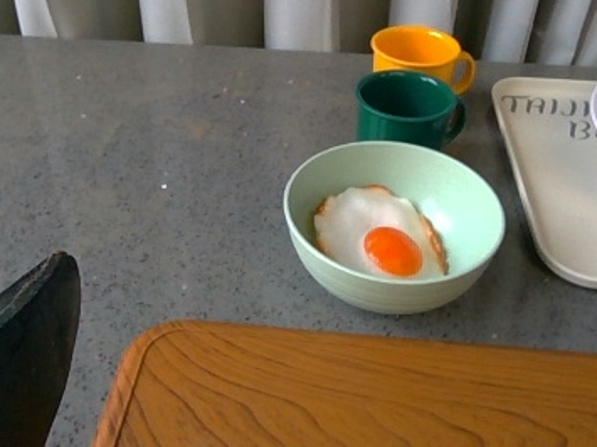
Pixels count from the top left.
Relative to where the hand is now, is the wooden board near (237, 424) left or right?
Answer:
left
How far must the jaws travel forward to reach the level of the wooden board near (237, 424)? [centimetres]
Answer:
13.0 centimetres
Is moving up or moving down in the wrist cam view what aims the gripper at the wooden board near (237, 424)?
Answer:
down
